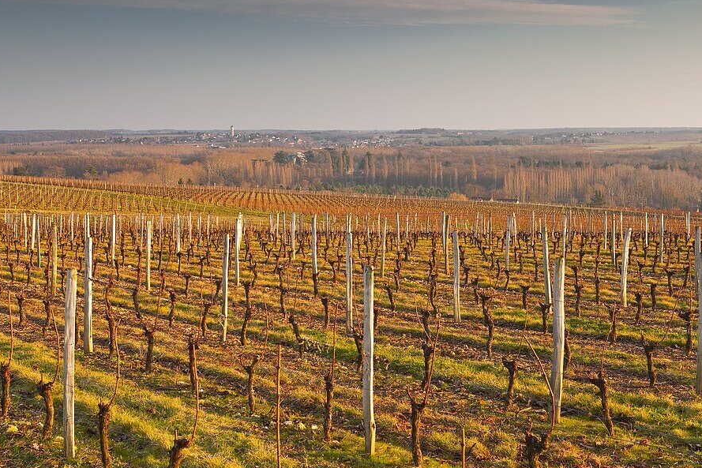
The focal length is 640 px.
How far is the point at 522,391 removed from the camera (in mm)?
11011

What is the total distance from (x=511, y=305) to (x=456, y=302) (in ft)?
9.73

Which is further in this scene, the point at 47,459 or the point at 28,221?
the point at 28,221

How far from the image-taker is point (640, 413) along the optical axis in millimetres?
9987

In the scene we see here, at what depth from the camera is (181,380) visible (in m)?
11.6

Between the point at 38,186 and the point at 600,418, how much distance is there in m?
82.4

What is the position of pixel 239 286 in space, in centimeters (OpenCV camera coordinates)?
(-368, 175, 2124)

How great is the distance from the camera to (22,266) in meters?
26.3

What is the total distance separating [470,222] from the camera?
65422 mm

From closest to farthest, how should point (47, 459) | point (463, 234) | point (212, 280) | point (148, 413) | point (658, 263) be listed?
point (47, 459)
point (148, 413)
point (212, 280)
point (658, 263)
point (463, 234)

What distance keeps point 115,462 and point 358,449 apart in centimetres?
313

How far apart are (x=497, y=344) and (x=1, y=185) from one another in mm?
78458

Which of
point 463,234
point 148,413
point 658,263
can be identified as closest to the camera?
point 148,413

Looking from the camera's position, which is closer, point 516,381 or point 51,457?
point 51,457

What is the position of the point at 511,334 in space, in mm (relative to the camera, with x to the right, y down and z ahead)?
(3885, 2430, 15317)

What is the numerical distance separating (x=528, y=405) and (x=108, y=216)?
151 feet

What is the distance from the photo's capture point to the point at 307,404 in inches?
409

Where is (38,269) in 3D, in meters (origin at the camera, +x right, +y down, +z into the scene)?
(-12.20, 1.39, 25.33)

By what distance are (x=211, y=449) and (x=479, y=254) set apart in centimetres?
2524

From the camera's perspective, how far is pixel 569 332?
1551 cm

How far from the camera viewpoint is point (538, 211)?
7675 centimetres

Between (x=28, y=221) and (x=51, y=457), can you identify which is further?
(x=28, y=221)

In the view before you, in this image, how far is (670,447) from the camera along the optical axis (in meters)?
8.80
